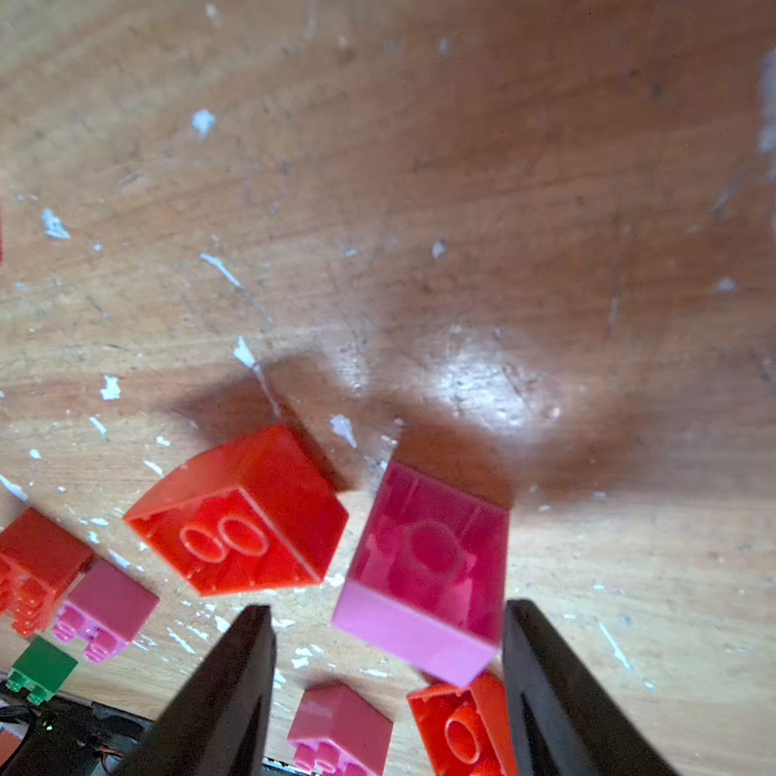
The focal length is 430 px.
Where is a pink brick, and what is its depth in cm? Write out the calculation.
Position in the image: (420, 602)
Endpoints: (360, 544), (502, 607)
Size in pixels = √((502 − 360)² + (607 − 544)²) = 155 px
Physical size ≈ 3.1 cm
Depth = focal length × physical size / size in pixels = 430 × 3.1 / 155 = 8.6 cm
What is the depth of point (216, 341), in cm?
10.6
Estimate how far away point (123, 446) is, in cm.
14.2
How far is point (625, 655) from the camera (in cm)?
12.3
